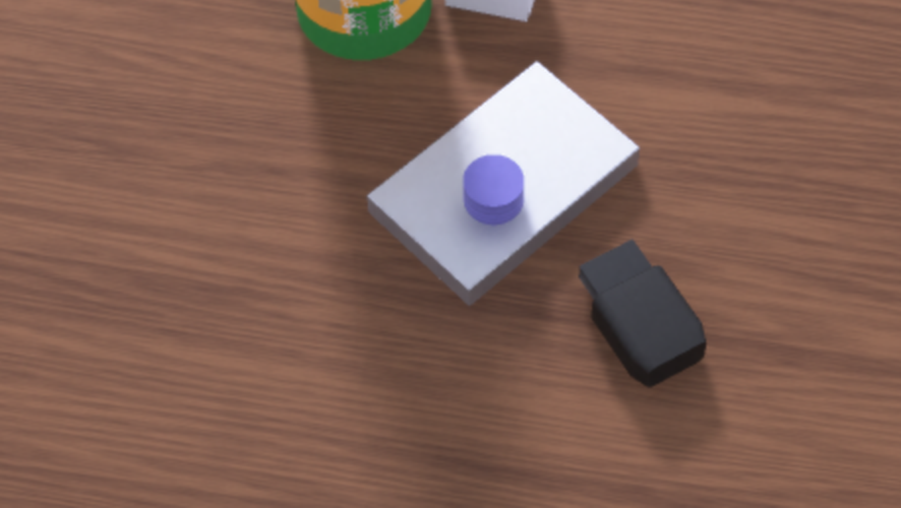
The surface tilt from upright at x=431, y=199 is 90 deg.
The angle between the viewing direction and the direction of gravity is 30 deg.
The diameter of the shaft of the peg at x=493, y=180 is 2.0 cm.
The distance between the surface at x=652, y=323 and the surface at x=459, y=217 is 7.3 cm.
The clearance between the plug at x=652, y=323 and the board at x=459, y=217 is 1.9 cm.
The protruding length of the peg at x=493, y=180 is 1.2 cm.
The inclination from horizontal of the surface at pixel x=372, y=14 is 90 deg.
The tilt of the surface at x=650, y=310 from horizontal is 0 deg.
